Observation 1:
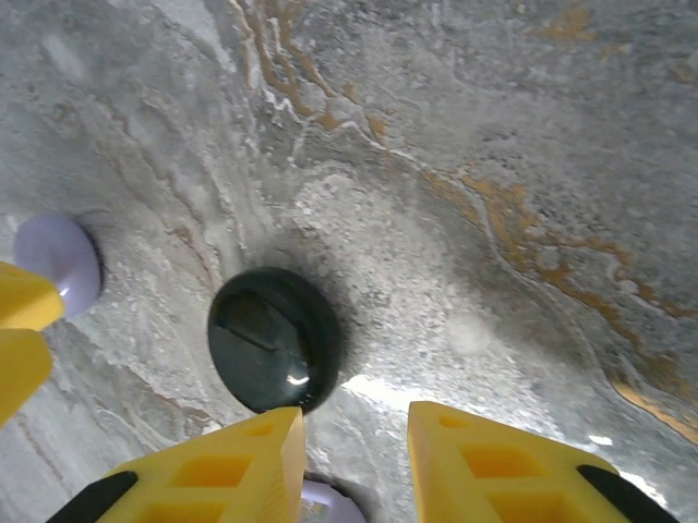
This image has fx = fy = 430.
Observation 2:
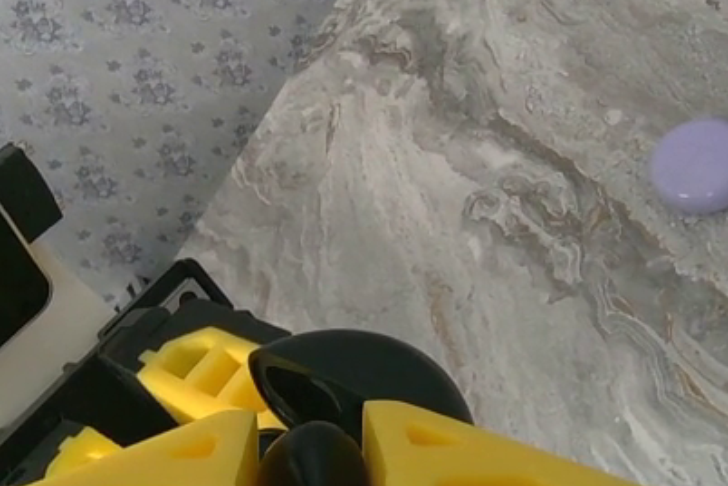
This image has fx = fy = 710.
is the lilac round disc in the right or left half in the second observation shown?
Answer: right
